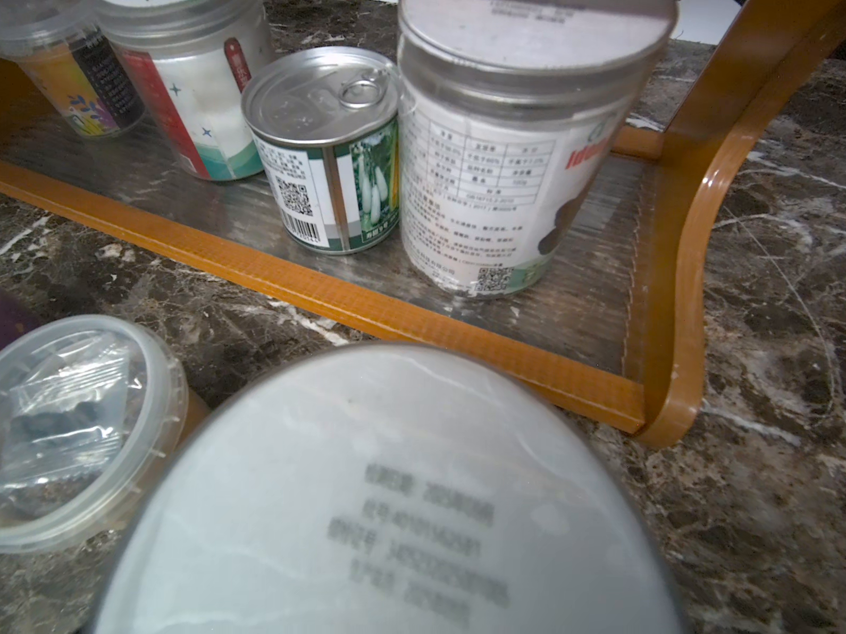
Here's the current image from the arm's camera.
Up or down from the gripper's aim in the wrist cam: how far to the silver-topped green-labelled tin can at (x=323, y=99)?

Up: 4.0 inches.

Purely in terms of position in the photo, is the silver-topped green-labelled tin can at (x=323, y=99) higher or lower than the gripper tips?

Higher.

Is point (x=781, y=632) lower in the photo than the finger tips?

Yes.

